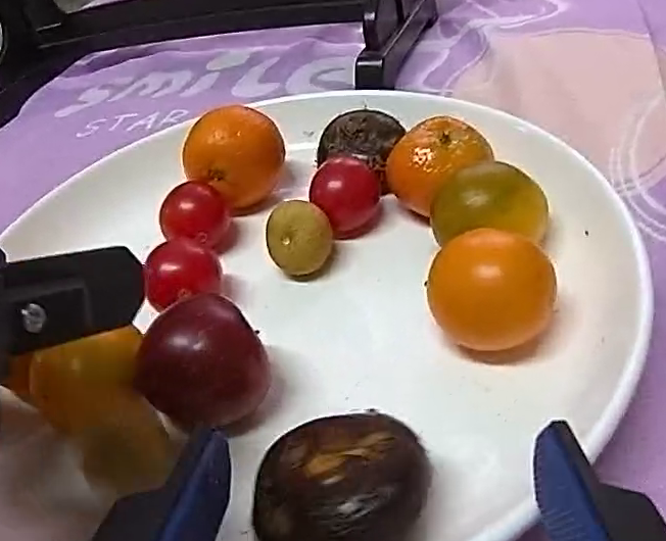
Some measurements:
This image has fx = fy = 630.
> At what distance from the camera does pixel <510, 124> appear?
I'd estimate 0.245m.
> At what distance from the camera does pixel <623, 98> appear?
I'd estimate 0.279m.
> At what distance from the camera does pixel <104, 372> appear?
I'd estimate 0.174m.
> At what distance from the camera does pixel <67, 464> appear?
I'd estimate 0.182m.
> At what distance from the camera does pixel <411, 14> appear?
I'd estimate 0.392m.
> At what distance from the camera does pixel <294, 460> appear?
I'd estimate 0.140m.
